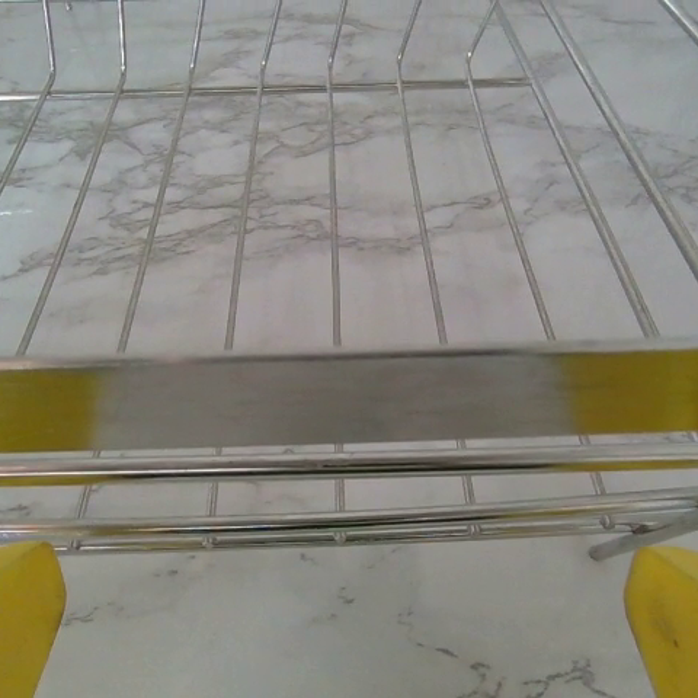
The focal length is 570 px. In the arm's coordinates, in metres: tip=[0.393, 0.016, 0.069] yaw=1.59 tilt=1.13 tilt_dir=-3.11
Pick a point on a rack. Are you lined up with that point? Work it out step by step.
Rack: pixel (500, 425)
Spot straight below the gripper: (348, 656)
Gap right in the picture ≈ 0.021 m
Gap up in the picture ≈ 0.009 m
Picture right, in the arm's axes = (cos(yaw), sin(yaw)) = (cos(1.59), sin(1.59)) = (-0.019, 1.000)
Picture up, in the arm's axes = (-sin(yaw), cos(yaw)) = (-1.000, -0.019)
Move = gap right × picture right + gap up × picture up = 0.021 × (-0.019, 1.000) + 0.009 × (-1.000, -0.019) = (-0.009, 0.021) m
Goal = tip + move = (0.393, 0.016) + (-0.009, 0.021) = (0.384, 0.037) m
Length of the move = √((-0.009)² + 0.021²) = 0.023 m
Lined up (within 0.02 m)? 0.023 ≥ 0.02, so no
